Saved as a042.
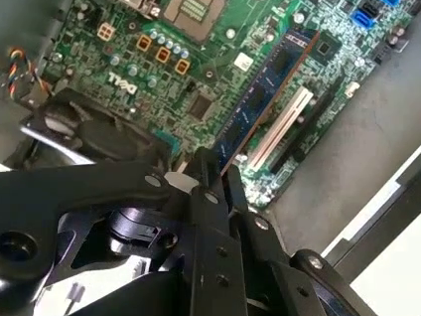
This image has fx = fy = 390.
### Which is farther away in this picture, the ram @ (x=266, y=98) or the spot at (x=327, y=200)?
The spot at (x=327, y=200).

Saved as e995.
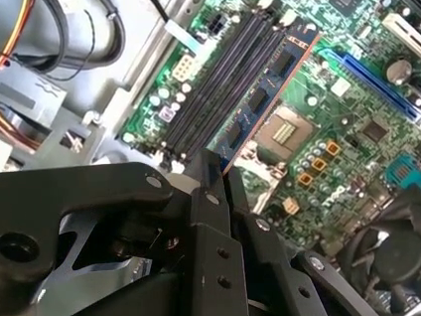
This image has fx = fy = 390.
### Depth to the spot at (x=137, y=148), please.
About 0.35 meters.

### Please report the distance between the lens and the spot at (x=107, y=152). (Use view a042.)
About 0.25 meters.

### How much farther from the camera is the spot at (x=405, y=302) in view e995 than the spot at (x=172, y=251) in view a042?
0.16 meters.

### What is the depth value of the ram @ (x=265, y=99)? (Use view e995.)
About 0.16 meters.

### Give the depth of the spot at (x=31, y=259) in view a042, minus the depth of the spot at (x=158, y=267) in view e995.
-0.04 meters.

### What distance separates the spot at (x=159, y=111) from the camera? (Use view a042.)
About 0.36 meters.

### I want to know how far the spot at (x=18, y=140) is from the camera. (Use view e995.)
About 0.32 meters.

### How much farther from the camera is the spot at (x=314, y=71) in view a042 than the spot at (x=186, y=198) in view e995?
0.23 meters.

